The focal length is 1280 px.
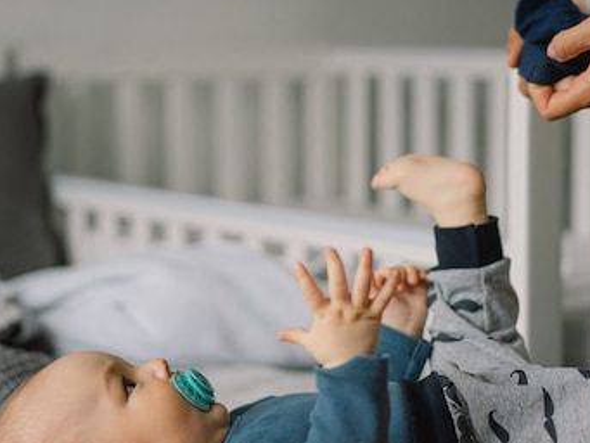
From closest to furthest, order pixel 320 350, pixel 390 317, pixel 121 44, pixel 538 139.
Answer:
pixel 320 350 → pixel 390 317 → pixel 538 139 → pixel 121 44

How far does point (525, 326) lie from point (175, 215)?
0.56m

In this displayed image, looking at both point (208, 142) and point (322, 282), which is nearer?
point (322, 282)

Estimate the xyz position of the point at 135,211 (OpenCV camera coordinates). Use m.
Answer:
(-0.21, -0.01, 1.70)

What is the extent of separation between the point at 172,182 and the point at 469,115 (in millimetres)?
549

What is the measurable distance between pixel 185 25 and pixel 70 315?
931mm

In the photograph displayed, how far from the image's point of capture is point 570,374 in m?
0.85

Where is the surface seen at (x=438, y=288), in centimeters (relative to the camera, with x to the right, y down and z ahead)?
(11, 5, 94)

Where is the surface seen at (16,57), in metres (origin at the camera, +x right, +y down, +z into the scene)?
(-0.44, -0.26, 2.05)

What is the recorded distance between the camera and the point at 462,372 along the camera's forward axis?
2.93 feet

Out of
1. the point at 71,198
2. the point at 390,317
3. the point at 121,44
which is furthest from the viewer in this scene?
the point at 121,44

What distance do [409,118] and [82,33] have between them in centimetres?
79

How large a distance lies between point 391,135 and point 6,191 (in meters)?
0.79

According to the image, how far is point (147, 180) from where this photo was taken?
2269 mm

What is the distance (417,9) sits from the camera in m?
2.53

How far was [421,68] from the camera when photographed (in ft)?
7.63

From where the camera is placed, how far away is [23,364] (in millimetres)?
1274

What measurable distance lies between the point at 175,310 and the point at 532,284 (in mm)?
386

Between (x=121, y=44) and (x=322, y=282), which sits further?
(x=121, y=44)

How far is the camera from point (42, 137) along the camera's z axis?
191 cm

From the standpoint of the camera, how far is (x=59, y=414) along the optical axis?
863mm

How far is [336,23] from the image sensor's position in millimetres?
2435

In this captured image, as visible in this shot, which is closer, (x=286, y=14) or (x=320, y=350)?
(x=320, y=350)
